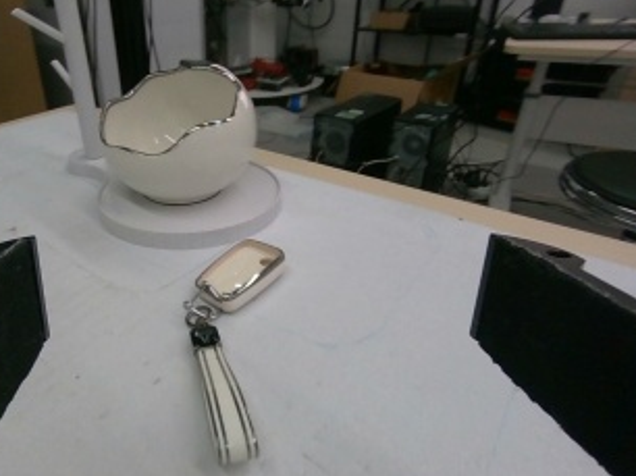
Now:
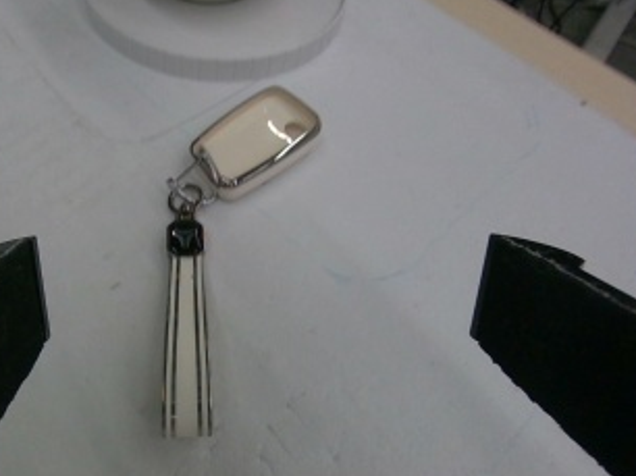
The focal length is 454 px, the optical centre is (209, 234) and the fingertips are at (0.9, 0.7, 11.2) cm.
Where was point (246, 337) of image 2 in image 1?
[269, 396]
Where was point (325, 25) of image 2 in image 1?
[271, 202]
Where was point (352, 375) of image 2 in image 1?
[358, 407]
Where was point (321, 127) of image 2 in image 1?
[284, 256]
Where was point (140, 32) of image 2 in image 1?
[143, 224]
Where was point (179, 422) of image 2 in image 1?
[231, 447]
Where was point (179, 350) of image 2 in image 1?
[222, 407]
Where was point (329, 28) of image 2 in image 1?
[274, 203]
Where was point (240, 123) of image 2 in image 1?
[227, 264]
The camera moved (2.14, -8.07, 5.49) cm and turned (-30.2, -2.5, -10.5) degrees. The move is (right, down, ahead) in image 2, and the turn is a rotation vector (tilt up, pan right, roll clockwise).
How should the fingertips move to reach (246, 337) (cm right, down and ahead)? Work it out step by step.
Same point in image 1: (269, 396)
Lens distortion: small
Without the rotation = (269, 396) rotated by (30.2, 2.5, 10.5) degrees = (279, 161)
Parallax in y = 161 - 337 = -176 px
Pixels from centre = 161 - 234 = -73 px
Depth = (focal length · move down - pixels from centre · move ahead) / parallax = (454 · (-8.07) - (-73) · 5.49) / (-176) = (-3663.78 - (-400.77)) / (-176) = -3263.01 / (-176) = 18.5 cm
Right of the camera = (x - centre x) · depth / focal length = (246 - 209) · 18.5 / 454 = 1.5 cm
Down from the camera = (y - centre y) · depth / focal length = (337 - 234) · 18.5 / 454 = 4.2 cm
Offset = (right, down, depth) - fingertips = (1.5, 4.2, 18.5) - (0.9, 0.7, 11.2) = (0.6, 3.5, 7.3) cm
Would the fingertips close on that exact spot? no
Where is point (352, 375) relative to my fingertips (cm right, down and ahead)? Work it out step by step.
Same point in image 1: (358, 407)
Lens distortion: small
Without the rotation = (358, 407) rotated by (30.2, 2.5, 10.5) degrees = (359, 186)
Parallax in y = 186 - 375 = -189 px
Pixels from centre = 186 - 234 = -48 px
Depth = (focal length · move down - pixels from centre · move ahead) / parallax = (454 · (-8.07) - (-48) · 5.49) / (-189) = (-3663.78 - (-263.52)) / (-189) = -3400.26 / (-189) = 18.0 cm
Right of the camera = (x - centre x) · depth / focal length = (352 - 209) · 18.0 / 454 = 5.7 cm
Down from the camera = (y - centre y) · depth / focal length = (375 - 234) · 18.0 / 454 = 5.6 cm
Offset = (right, down, depth) - fingertips = (5.7, 5.6, 18.0) - (0.9, 0.7, 11.2) = (4.8, 4.9, 6.8) cm
Would the fingertips close on that exact spot? no
